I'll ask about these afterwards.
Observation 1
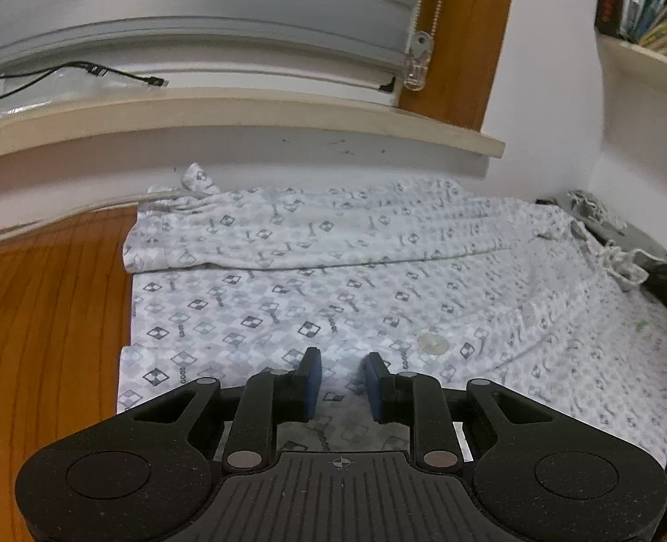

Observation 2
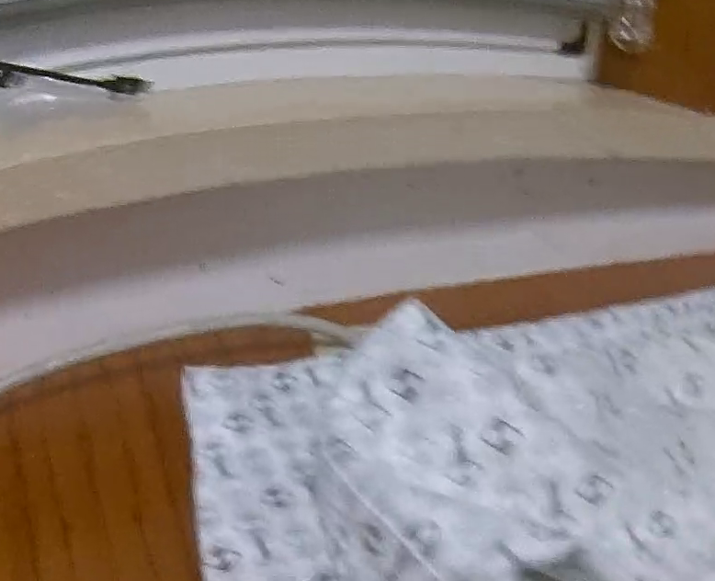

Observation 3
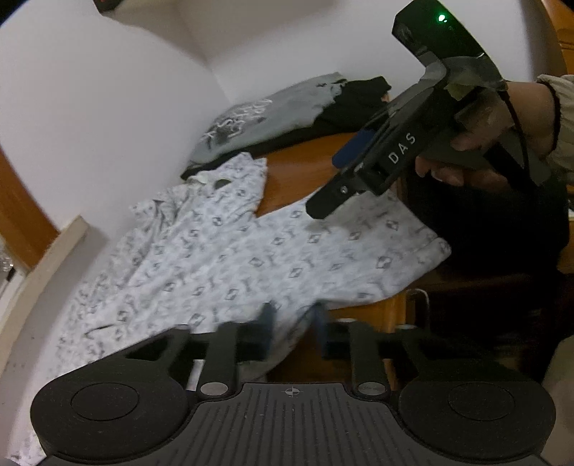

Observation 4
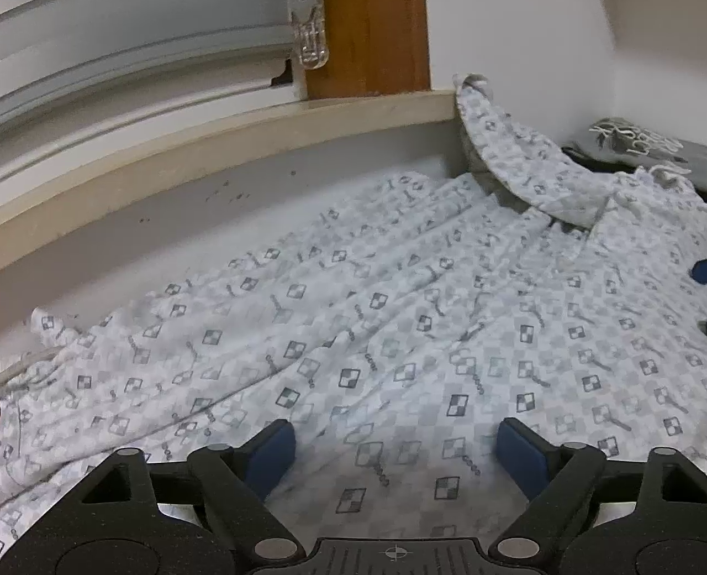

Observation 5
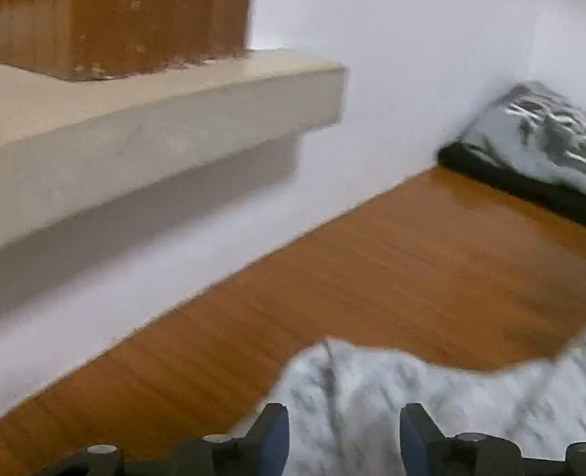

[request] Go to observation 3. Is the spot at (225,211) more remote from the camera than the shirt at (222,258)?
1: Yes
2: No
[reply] 1
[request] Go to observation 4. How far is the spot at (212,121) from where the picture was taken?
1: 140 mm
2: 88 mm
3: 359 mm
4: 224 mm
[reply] 3
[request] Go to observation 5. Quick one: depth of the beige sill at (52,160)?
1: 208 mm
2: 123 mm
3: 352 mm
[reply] 2
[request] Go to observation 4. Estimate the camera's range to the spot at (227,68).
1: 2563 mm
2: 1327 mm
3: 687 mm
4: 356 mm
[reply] 4
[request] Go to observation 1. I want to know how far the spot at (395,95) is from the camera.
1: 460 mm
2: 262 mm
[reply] 1
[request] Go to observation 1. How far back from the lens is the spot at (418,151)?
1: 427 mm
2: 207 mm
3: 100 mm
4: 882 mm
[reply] 1
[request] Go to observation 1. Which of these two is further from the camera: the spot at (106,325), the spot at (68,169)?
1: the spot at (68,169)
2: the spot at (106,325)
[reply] 1
